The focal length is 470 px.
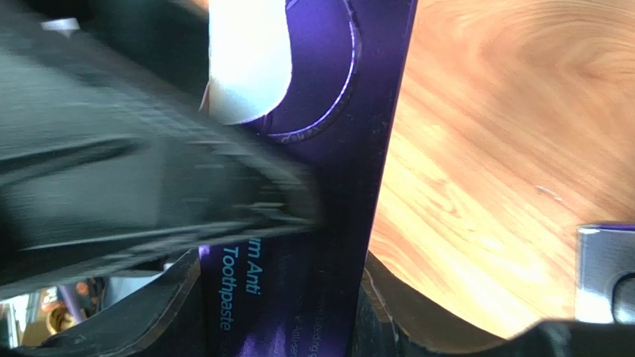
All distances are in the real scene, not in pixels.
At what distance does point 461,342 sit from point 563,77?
198 mm

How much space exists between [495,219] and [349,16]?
0.638 ft

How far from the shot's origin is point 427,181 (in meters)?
0.286

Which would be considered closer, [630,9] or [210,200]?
[210,200]

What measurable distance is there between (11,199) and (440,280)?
0.761 feet

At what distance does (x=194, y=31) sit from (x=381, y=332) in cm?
9.8

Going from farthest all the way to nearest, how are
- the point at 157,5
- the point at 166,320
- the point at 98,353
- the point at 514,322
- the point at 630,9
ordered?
the point at 514,322 > the point at 630,9 > the point at 157,5 > the point at 166,320 > the point at 98,353

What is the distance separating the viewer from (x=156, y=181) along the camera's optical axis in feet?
0.296

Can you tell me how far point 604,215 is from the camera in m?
0.214

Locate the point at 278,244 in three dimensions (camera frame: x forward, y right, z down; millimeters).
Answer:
(102, -9, 14)

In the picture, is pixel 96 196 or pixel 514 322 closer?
pixel 96 196

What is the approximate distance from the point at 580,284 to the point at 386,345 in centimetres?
13.0

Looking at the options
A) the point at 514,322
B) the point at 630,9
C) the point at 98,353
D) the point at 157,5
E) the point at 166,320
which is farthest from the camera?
the point at 514,322

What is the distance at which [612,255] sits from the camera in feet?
0.572

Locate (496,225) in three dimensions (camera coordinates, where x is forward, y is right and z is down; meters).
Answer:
(0.252, 0.092, 0.025)

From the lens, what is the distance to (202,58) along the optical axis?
138mm

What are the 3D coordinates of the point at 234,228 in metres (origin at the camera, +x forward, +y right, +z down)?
(0.094, -0.017, 0.010)

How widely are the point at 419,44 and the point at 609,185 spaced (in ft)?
0.445

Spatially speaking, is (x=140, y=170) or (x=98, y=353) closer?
(x=98, y=353)

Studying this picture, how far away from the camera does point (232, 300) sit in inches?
4.27

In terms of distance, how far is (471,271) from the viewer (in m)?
0.259

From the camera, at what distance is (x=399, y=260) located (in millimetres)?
297

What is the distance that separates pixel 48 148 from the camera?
88mm
